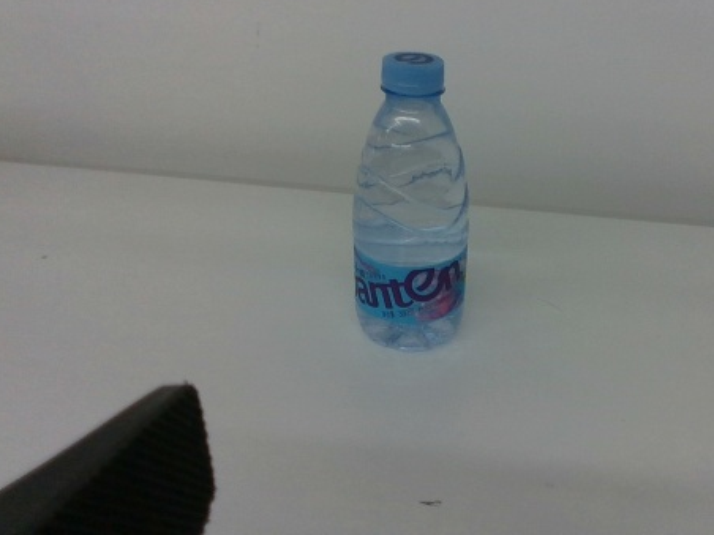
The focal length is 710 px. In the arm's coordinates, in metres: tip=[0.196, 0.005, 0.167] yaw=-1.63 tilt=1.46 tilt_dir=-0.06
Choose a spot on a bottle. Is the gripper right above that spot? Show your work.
Bottle: pixel (409, 202)
Spot straight below the gripper: below the image
Gap right in the image ≈ -0.028 m
Gap up in the image ≈ 0.239 m
Image right, in the arm's axes = (cos(yaw), sin(yaw)) = (cos(-1.63), sin(-1.63)) = (-0.059, -0.998)
Image up, in the arm's axes = (-sin(yaw), cos(yaw)) = (0.998, -0.059)
Move = gap right * image right + gap up * image up = -0.028 * (-0.059, -0.998) + 0.239 * (0.998, -0.059) = (0.240, 0.014) m
New position = tip + move = (0.196, 0.005) + (0.240, 0.014) = (0.436, 0.019) m
Length of the move = sqrt(0.240^2 + 0.014^2) = 0.240 m
Lined up (within 0.02 m)? 0.240 >= 0.02, so no
